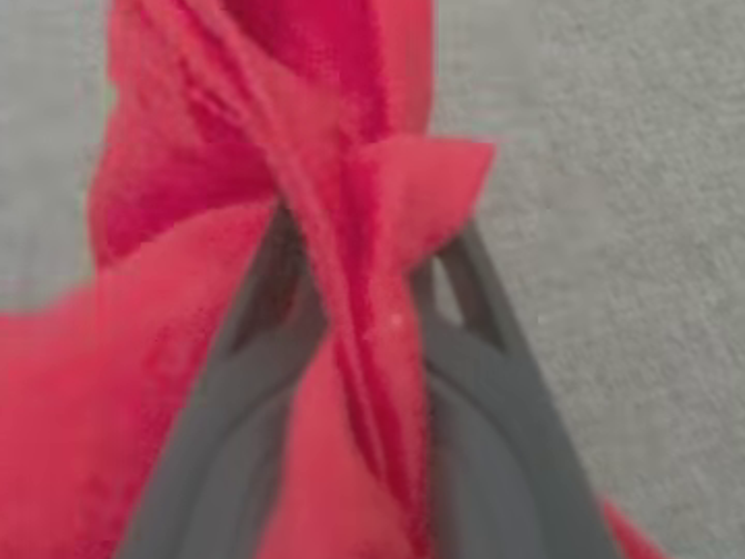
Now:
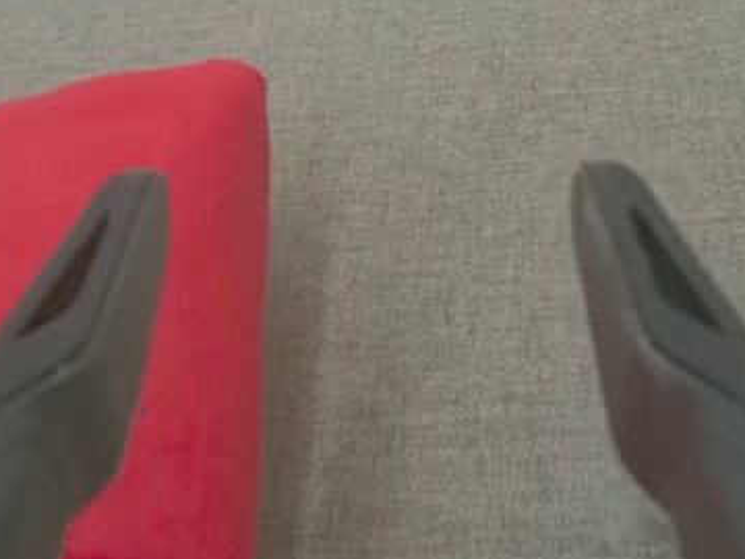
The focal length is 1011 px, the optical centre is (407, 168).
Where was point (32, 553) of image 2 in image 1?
on the gripper
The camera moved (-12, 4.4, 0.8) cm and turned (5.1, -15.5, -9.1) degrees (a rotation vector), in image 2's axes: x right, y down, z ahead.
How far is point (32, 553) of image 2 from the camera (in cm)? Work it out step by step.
Match in image 1: it moves with the camera, so can't triangulate
Depth ~ 7.5 cm
